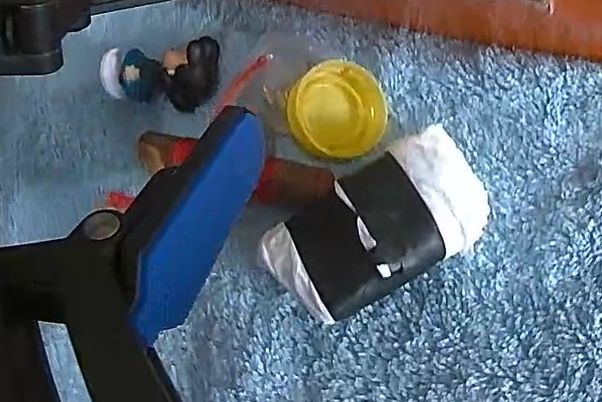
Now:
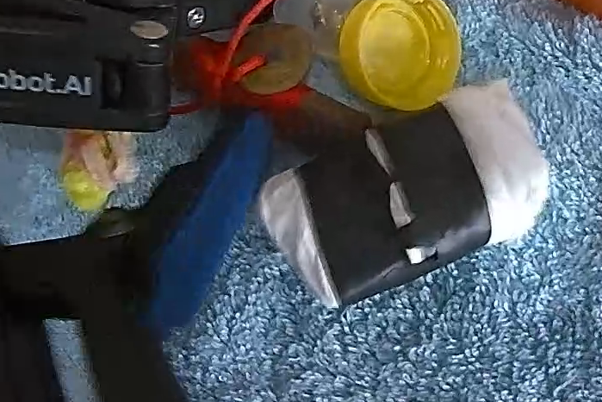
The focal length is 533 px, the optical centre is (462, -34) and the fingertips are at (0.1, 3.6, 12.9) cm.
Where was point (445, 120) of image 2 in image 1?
[391, 162]
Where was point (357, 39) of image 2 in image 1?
[301, 112]
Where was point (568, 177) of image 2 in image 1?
[499, 180]
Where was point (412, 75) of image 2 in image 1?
[354, 131]
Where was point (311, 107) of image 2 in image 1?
[283, 173]
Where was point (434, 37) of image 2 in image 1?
[364, 96]
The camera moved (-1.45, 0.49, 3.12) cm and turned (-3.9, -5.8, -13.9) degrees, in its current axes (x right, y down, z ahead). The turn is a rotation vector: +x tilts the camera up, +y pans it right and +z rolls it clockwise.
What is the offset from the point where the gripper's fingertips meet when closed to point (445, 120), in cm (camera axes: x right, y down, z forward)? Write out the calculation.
In image 1: (391, 162)
Lens distortion: too large to triangulate
Depth by eye ≈ 11.3 cm
Right of the camera = (x - centre x) × depth / focal length = (445 - 462) × 11.3 / 533 = -0.4 cm
Down from the camera = (y - centre y) × depth / focal length = (120 - (-34)) × 11.3 / 533 = 3.3 cm
Offset = (right, down, depth) - fingertips = (-0.4, 3.3, 11.3) - (0.1, 3.6, 12.9) = (-0.5, -0.3, -1.6) cm
Is that point where the fingertips would close? yes
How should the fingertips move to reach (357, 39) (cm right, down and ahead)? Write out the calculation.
In image 1: (301, 112)
Lens distortion: too large to triangulate
Depth by eye ≈ 12.8 cm
Right of the camera = (x - centre x) × depth / focal length = (357 - 462) × 12.8 / 533 = -2.5 cm
Down from the camera = (y - centre y) × depth / focal length = (39 - (-34)) × 12.8 / 533 = 1.8 cm
Offset = (right, down, depth) - fingertips = (-2.5, 1.8, 12.8) - (0.1, 3.6, 12.9) = (-2.6, -1.8, -0.1) cm
Is that point where the fingertips would close? no
